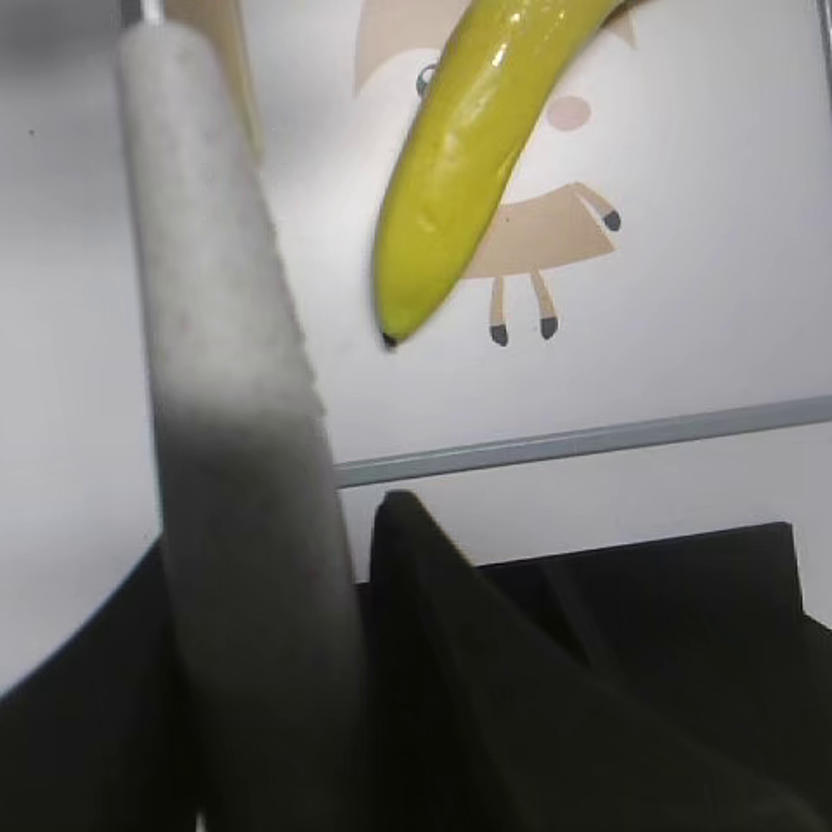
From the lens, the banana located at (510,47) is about 242mm away.
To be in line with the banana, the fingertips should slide 63mm right.
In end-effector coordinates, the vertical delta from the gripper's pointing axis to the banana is 60mm up.
